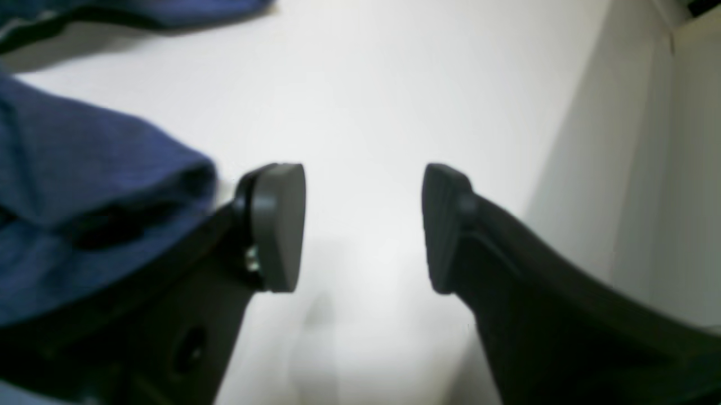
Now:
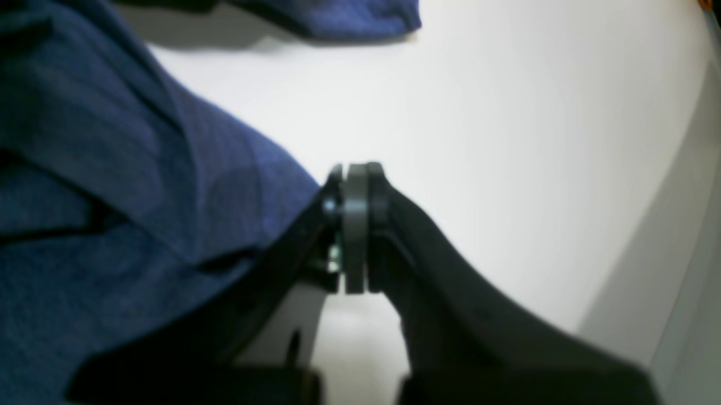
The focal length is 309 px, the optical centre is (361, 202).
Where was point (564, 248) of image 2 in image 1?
[488, 169]
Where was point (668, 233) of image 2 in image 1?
[602, 135]
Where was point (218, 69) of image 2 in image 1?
[76, 75]
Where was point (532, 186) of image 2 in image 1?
[437, 118]
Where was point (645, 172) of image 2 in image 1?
[560, 84]
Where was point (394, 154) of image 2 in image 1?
[279, 116]
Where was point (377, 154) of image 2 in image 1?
[260, 119]
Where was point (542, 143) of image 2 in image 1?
[438, 77]
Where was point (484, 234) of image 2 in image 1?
[394, 171]
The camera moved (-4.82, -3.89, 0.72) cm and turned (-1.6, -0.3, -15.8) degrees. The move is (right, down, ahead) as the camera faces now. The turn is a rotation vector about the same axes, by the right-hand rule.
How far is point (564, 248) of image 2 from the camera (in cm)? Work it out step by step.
In image 1: (488, 169)
Lens distortion: small
With the camera's turn undone = (488, 169) rotated by (1.6, 0.3, 15.8) degrees = (495, 197)
Parallax in x = 495 − 564 = -69 px
Pixels from centre = 495 − 361 = 134 px
Depth = (focal length × move right − pixels from centre × move ahead) ÷ parallax = (309 × (-4.82) − 134 × 0.72) ÷ (-69) = (-1489.38 − 96.48) ÷ (-69) = -1585.86 ÷ (-69) = 23.0 cm
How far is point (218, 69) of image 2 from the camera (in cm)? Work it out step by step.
In image 1: (76, 75)
Lens distortion: small
With the camera's turn undone = (76, 75) rotated by (1.6, 0.3, 15.8) degrees = (122, -8)
Parallax in x = 122 − 218 = -96 px
Pixels from centre = 122 − 361 = -239 px
Depth = (focal length × move right − pixels from centre × move ahead) ÷ parallax = (309 × (-4.82) − (-239) × 0.72) ÷ (-96) = (-1489.38 − (-172.08)) ÷ (-96) = -1317.3 ÷ (-96) = 13.7 cm
